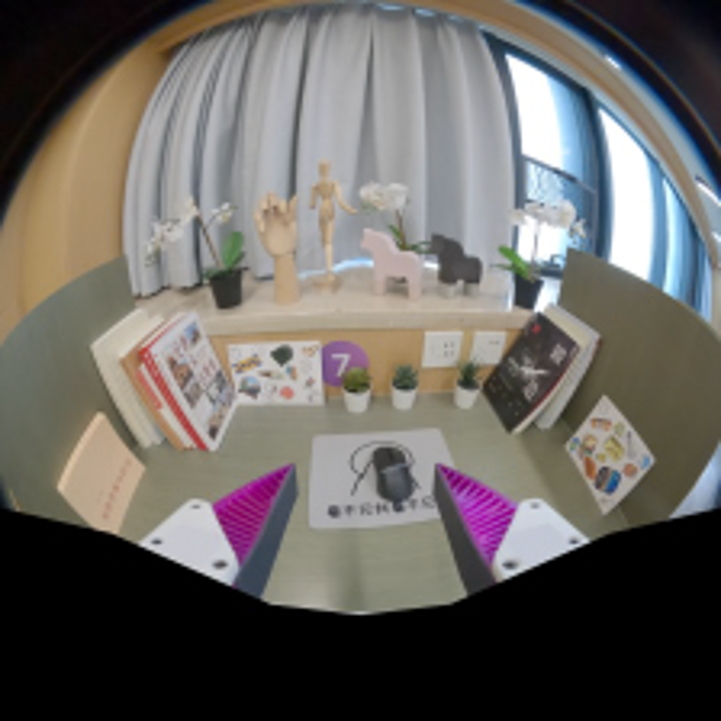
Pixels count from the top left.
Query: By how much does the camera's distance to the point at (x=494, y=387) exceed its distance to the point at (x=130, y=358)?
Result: 9.5 in
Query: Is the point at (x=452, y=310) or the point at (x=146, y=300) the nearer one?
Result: the point at (x=452, y=310)
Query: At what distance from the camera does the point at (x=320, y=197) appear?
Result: 22.9 in
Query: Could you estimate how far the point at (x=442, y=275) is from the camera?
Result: 23.9 in
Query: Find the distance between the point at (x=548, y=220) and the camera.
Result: 17.0 in
